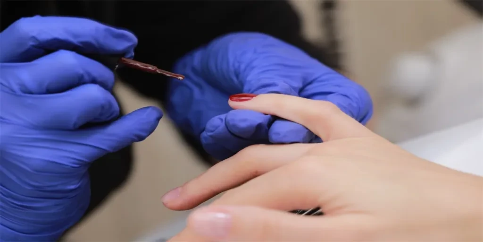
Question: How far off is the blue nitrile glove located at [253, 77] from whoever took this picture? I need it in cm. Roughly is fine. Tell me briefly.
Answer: 27 centimeters or so.

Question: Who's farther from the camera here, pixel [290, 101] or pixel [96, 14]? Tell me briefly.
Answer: Pixel [96, 14] is deeper.

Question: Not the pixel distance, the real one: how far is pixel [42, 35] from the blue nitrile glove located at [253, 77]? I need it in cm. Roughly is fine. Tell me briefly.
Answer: roughly 10 centimeters

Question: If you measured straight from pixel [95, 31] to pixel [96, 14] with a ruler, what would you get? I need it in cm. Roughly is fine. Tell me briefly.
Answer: Estimated: 9 centimeters.

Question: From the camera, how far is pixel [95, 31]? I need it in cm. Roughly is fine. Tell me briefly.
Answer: I'd say 24 centimeters.

